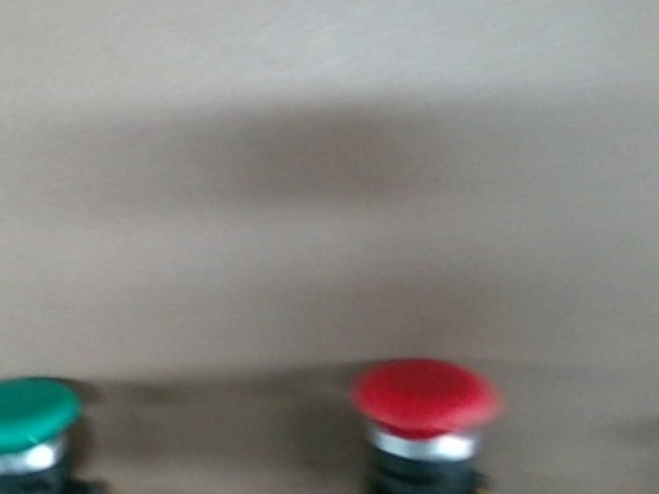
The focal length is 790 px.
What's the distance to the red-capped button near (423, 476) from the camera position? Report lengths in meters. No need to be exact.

approximately 0.23 m

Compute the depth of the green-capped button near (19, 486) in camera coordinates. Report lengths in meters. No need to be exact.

approximately 0.23 m

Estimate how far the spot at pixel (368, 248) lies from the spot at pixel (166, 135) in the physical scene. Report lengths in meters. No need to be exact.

approximately 0.07 m

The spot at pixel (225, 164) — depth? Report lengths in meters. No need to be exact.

approximately 0.24 m

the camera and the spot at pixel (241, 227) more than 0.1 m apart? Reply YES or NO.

YES

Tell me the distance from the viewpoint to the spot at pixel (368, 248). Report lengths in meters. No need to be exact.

approximately 0.24 m

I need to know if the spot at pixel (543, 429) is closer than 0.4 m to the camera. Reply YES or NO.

YES

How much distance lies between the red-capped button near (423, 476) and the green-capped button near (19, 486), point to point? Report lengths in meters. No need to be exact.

approximately 0.12 m

